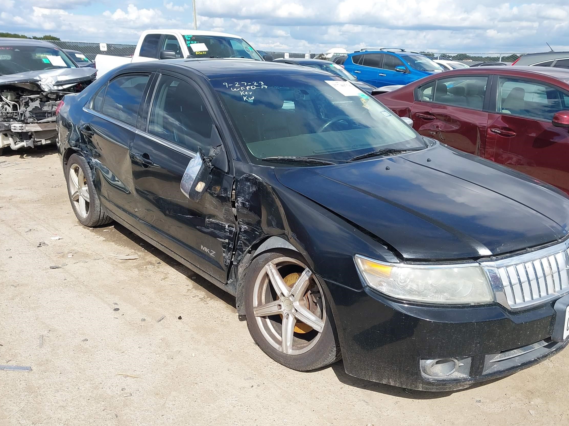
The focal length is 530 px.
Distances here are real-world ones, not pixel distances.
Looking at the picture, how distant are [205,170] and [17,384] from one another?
160 cm

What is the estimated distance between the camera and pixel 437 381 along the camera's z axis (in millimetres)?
2474

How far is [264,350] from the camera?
10.3 feet

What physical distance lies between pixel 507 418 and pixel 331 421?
897mm

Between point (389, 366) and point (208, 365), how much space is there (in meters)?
1.12

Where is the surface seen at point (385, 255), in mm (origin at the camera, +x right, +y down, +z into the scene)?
(467, 195, 2429)

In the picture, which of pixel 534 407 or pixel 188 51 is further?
pixel 188 51

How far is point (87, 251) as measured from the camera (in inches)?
188

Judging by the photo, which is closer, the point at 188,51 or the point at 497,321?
the point at 497,321

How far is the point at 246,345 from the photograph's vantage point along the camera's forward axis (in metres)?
3.29

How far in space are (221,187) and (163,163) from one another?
680 mm

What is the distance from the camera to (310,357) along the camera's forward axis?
2849mm

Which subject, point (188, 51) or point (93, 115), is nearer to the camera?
point (93, 115)

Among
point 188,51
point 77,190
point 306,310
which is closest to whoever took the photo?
point 306,310

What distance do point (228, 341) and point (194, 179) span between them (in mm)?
1044

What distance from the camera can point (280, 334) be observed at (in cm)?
309

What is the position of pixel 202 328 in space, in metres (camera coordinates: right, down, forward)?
(-0.55, 0.77, 3.49)

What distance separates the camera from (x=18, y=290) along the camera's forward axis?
158 inches

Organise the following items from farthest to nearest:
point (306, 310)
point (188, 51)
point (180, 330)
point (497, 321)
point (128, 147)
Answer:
1. point (188, 51)
2. point (128, 147)
3. point (180, 330)
4. point (306, 310)
5. point (497, 321)

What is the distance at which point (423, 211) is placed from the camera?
2.69 m

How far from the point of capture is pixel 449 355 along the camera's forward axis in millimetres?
2400

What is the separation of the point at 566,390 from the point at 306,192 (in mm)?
1788

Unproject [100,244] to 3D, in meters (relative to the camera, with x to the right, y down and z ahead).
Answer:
(-1.73, 0.30, 4.96)
